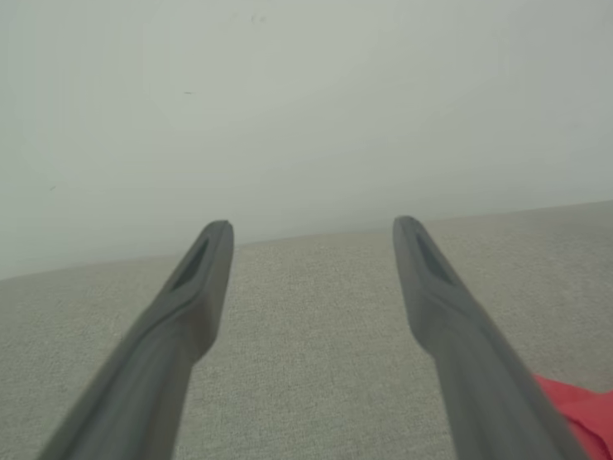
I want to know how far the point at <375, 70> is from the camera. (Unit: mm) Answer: The camera is 588 mm from the point at <375, 70>.
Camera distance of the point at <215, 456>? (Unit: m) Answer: That's 0.251 m.
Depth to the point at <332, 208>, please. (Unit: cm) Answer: Estimated at 68.6 cm.
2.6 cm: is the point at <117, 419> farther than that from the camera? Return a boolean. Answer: True
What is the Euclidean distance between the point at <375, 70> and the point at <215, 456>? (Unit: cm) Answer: That's roughly 52.5 cm.
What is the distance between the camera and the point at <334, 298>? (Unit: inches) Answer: Maybe 14.8 in.
